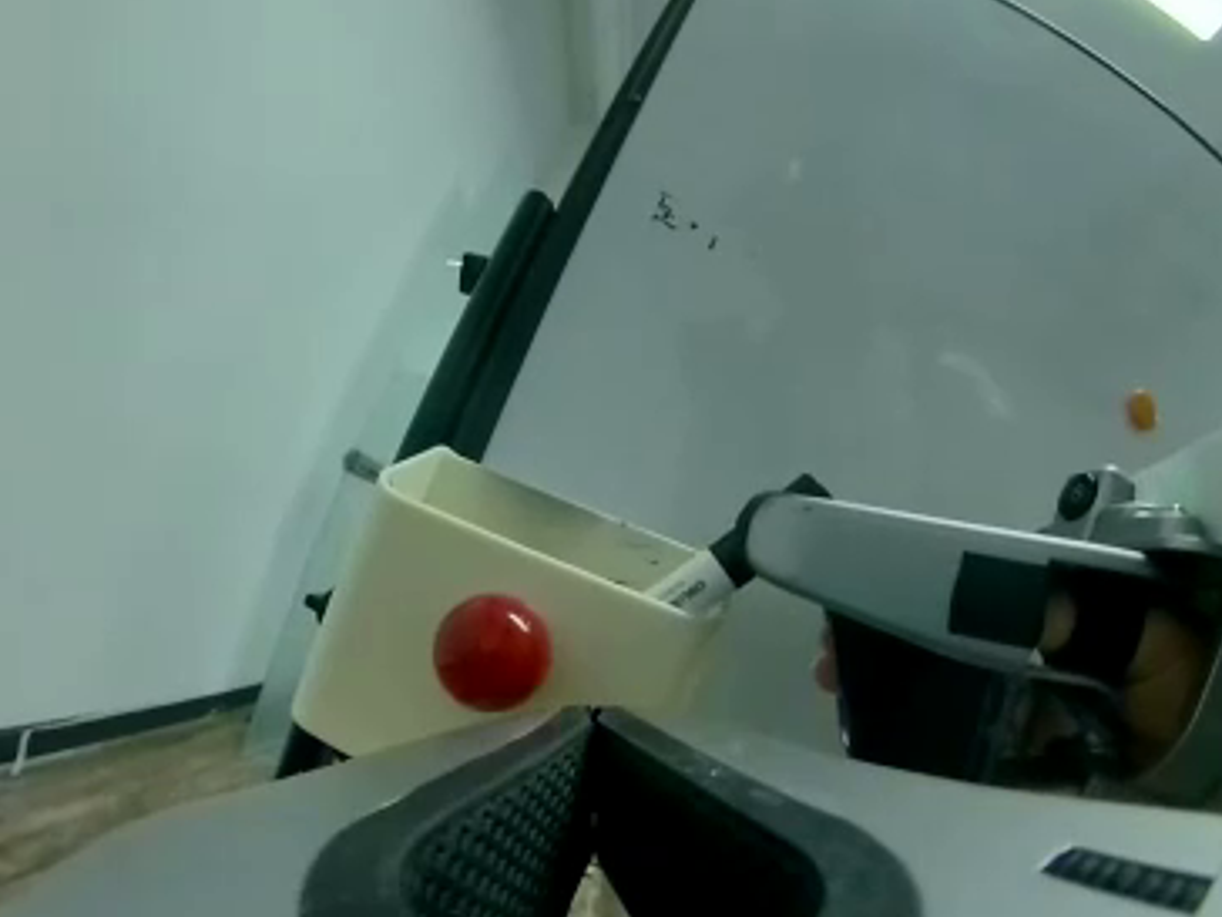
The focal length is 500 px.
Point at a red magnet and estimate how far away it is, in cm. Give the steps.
Location: (491, 653)
Edge pixels: (434, 653), (552, 653)
Apparent size = 552 - 434 = 118 px
Real size ≈ 3.0 cm
Depth = focal length * real size / apparent size = 500 * 3.0 / 118 = 12.7 cm
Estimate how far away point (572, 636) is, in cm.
14.1
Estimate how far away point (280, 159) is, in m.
1.110
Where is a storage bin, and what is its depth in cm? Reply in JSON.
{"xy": [394, 606], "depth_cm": 14.2}
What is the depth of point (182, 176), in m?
0.875
